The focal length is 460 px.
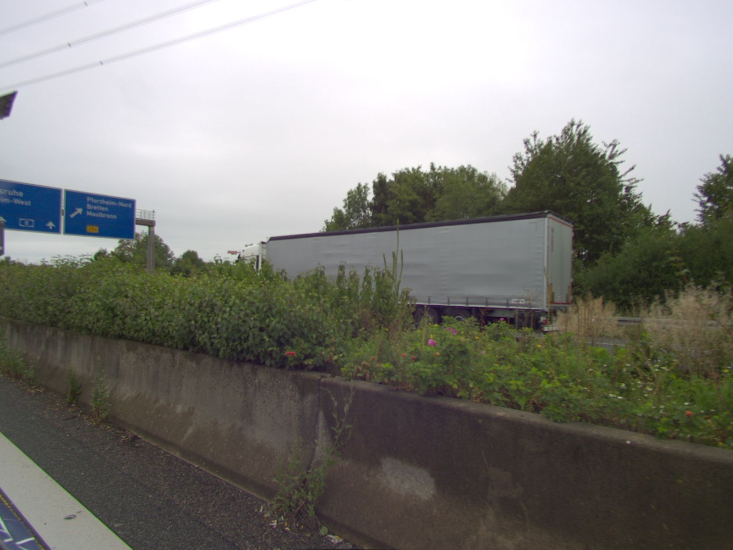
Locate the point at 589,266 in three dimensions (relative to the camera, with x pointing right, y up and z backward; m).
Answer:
(6.34, 0.22, -13.26)

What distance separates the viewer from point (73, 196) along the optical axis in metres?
43.2

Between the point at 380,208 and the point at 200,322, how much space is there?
3694 cm

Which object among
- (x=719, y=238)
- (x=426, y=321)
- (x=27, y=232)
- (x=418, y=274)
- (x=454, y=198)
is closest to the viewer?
(x=426, y=321)

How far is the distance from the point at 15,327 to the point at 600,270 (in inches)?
541

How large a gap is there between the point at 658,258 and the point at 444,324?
66.2ft

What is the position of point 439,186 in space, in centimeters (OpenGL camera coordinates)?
(618, 731, -3917)

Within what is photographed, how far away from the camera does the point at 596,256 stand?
43.0ft

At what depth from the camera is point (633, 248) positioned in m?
20.6

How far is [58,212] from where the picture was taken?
42.2m

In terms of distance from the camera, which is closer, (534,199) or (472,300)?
(472,300)

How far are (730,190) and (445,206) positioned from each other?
15216 millimetres

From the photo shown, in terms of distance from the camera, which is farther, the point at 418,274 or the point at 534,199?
the point at 534,199

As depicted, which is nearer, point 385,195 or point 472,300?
point 472,300

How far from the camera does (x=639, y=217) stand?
25.8 m

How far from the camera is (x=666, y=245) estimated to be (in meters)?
19.8

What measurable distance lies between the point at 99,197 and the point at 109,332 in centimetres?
4728

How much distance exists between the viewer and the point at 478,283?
604 inches

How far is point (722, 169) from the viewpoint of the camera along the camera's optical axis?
2579 cm

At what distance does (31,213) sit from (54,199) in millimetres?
2346

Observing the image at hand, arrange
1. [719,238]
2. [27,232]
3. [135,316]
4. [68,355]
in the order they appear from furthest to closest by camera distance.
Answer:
[27,232] > [719,238] > [68,355] > [135,316]

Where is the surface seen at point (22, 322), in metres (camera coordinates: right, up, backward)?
(-5.70, -0.77, -7.39)

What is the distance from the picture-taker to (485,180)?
151 feet
